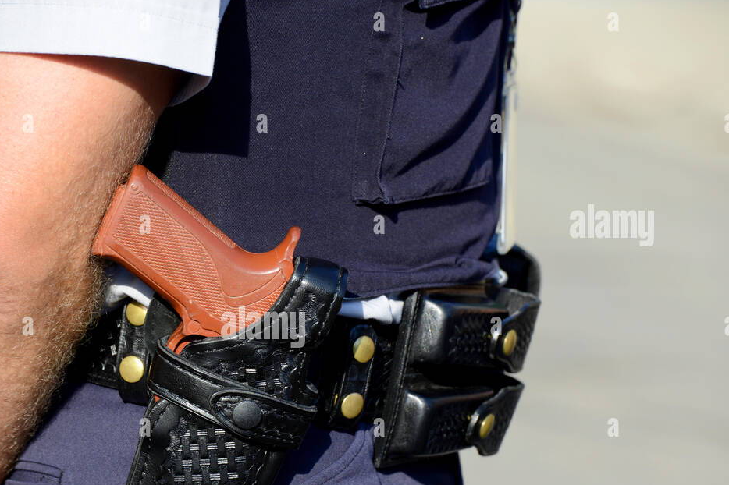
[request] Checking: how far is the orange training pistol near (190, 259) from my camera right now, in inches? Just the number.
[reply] 30.2
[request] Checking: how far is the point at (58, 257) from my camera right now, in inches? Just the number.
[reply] 29.5
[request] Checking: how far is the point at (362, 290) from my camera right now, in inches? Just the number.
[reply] 31.8
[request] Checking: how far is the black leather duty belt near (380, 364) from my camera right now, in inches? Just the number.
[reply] 32.7
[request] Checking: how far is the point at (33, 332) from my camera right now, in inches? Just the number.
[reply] 30.2
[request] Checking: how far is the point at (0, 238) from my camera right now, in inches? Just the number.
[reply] 28.6
